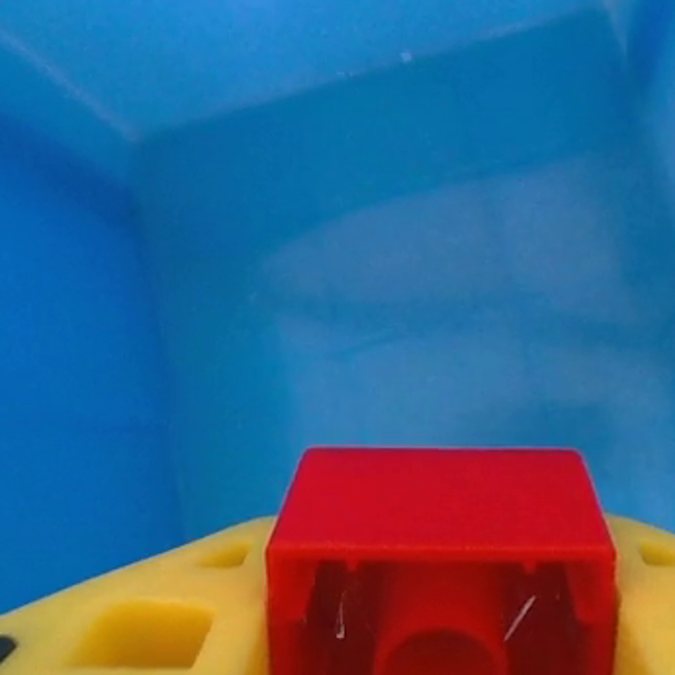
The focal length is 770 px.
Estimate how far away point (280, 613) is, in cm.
6.7
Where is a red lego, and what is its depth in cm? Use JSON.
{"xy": [441, 584], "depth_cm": 7.1}
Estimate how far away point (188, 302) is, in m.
0.183
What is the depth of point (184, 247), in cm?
18.6
